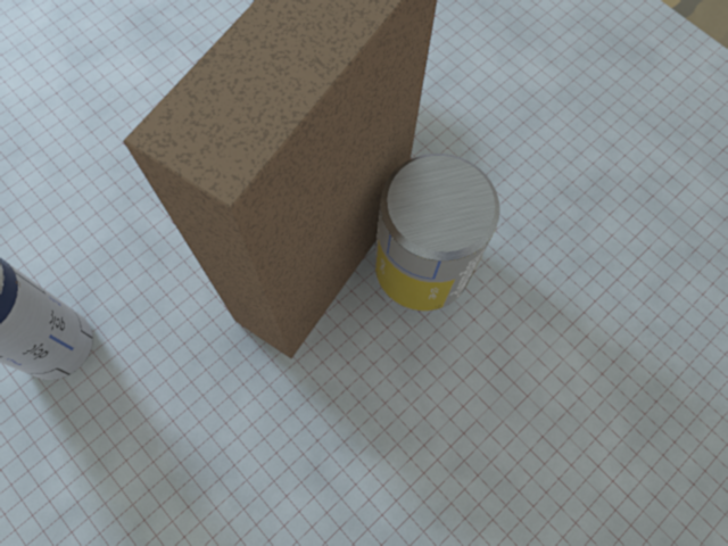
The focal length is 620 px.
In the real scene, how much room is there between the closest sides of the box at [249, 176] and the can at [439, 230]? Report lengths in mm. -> 5
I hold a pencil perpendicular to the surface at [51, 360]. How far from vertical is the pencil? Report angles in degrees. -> 90
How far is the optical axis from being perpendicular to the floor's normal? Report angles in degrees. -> 69
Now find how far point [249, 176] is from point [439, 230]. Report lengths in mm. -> 168
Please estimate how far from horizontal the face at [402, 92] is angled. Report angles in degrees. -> 90
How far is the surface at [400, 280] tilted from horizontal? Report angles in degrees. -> 90
